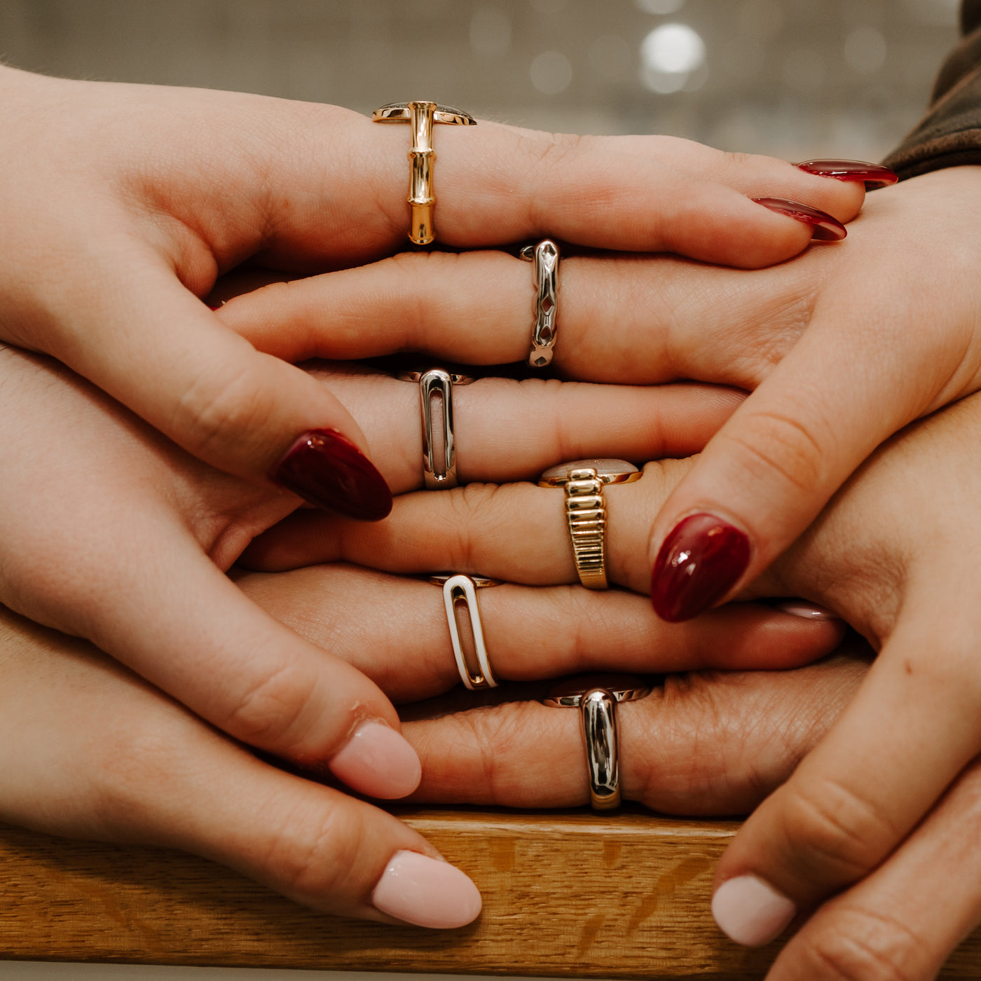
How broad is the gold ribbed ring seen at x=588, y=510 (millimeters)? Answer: 19 millimetres.
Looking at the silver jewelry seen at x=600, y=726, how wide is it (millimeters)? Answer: 19 millimetres.
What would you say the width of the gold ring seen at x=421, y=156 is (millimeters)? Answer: 22 millimetres.
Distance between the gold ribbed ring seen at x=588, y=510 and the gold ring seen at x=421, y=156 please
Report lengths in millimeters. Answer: 58 millimetres.
